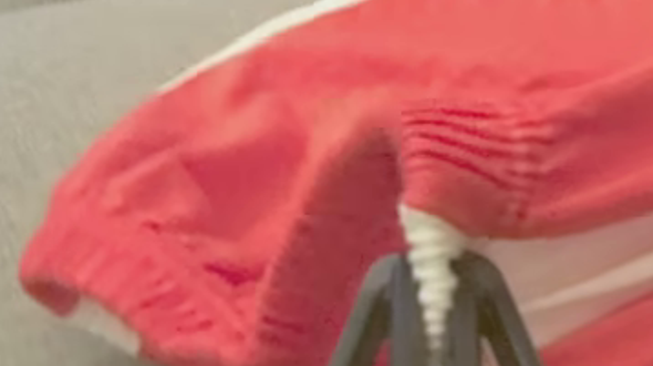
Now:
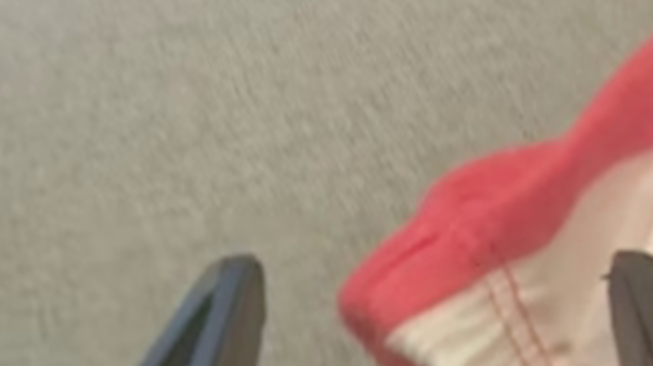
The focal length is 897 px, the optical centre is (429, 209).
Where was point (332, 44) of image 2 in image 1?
out of view
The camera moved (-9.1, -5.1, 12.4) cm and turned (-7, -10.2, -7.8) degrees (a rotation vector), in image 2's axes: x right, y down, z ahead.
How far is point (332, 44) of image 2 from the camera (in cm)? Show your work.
Match in image 1: out of view, so can't triangulate
Estimated depth ~ 19.4 cm
